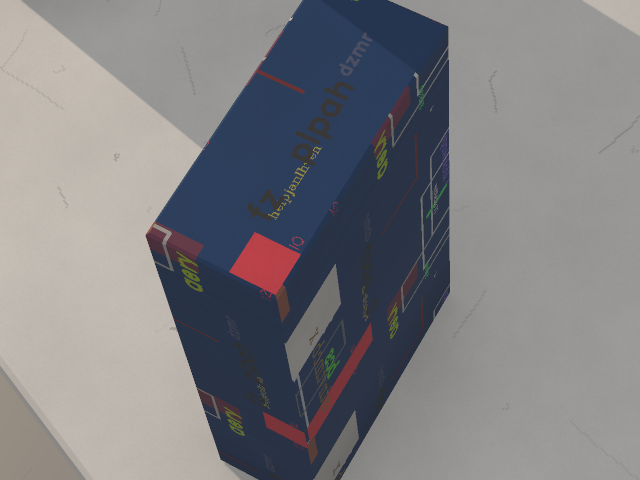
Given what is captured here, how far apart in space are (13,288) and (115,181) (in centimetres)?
5.3

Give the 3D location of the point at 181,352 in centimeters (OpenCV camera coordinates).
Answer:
(-4.7, 3.8, 62.0)

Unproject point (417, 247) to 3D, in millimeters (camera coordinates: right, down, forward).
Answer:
(29, 2, 552)

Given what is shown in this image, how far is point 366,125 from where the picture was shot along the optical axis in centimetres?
46.3

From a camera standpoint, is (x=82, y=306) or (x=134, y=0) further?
(x=134, y=0)

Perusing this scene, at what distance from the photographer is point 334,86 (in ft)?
1.54

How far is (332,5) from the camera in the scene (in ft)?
1.58

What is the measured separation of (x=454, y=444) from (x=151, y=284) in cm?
11.9

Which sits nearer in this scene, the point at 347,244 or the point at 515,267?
the point at 347,244

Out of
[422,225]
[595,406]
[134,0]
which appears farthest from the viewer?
[134,0]

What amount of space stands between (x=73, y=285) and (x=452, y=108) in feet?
0.49

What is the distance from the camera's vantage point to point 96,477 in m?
0.60

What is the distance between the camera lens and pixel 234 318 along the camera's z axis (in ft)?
1.55

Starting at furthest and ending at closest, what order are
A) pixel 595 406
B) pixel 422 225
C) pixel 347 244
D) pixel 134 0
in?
pixel 134 0
pixel 595 406
pixel 422 225
pixel 347 244

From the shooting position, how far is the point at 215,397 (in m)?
0.54

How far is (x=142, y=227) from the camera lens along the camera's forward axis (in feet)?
2.11

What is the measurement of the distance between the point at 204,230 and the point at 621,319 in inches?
8.25

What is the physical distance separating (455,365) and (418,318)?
26mm

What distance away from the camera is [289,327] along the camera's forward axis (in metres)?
0.46

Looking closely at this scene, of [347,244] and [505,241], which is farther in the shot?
[505,241]

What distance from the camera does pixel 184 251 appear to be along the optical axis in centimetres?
45.1

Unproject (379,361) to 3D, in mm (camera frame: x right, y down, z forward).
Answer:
(19, 38, 572)

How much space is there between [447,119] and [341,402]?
0.309ft
